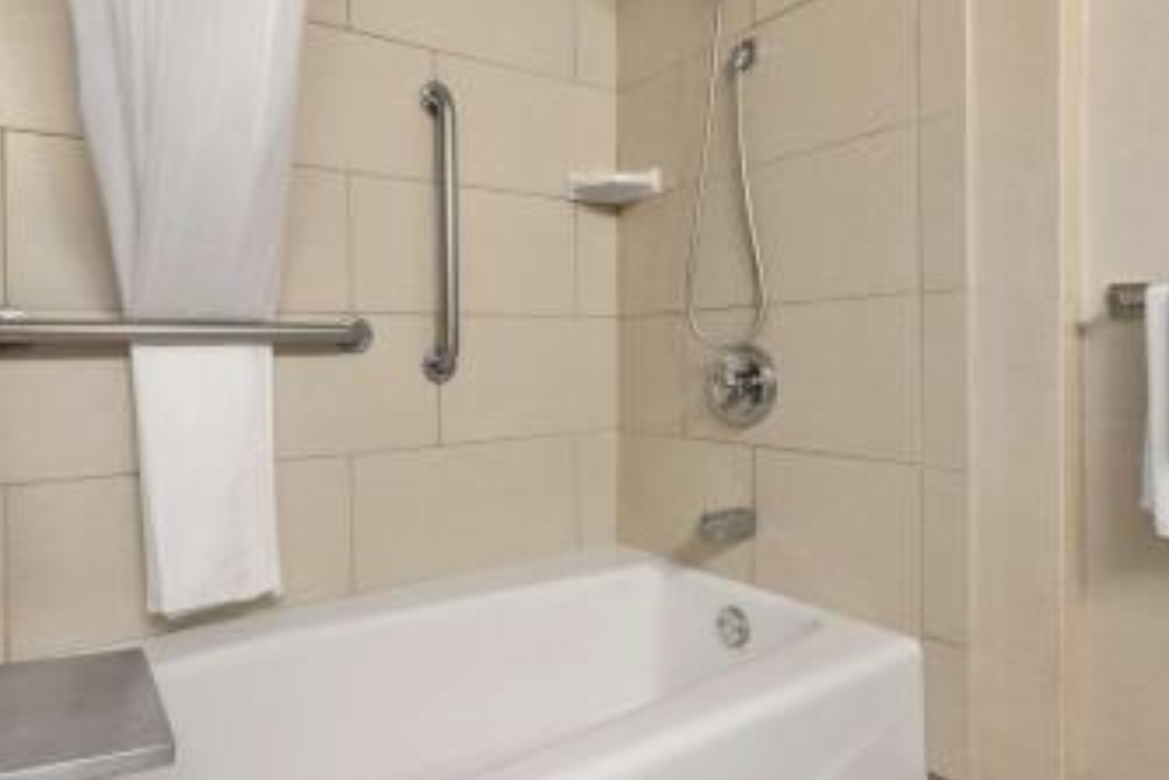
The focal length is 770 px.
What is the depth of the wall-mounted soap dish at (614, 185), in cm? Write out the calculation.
Edge pixels: (565, 192), (663, 186)
Physical span ≈ 20.7 cm
Span in the image = √((663 - 565)² + (192 - 186)²) = 98 px
Depth = focal length · physical span / span in the image = 770 · 20.7 / 98 = 162.6 cm
